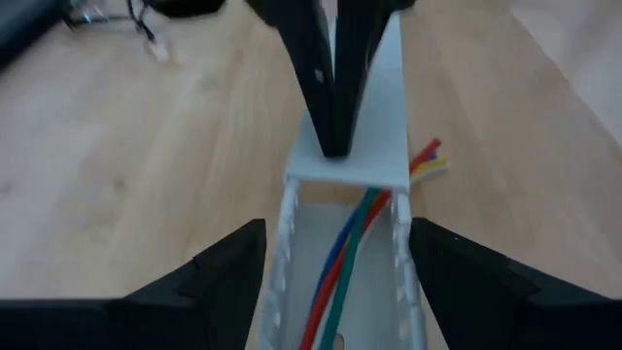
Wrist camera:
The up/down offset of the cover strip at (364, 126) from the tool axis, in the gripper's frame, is 2.8 centimeters up.
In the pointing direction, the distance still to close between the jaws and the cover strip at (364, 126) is 4.6 centimeters.
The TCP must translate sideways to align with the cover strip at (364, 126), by 1.3 centimeters to the right.
